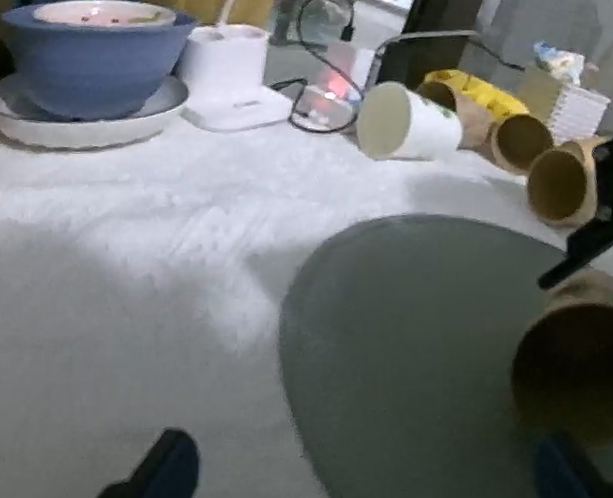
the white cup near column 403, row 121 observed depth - 39.1 cm.
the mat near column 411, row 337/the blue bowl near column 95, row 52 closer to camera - The mat.
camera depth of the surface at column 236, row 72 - 41.4 cm.
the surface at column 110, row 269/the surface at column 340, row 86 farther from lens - The surface at column 340, row 86.
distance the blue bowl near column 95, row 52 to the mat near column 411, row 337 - 27.0 cm.
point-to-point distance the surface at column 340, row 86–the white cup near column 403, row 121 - 10.0 cm.
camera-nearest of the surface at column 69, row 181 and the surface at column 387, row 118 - The surface at column 69, row 181.
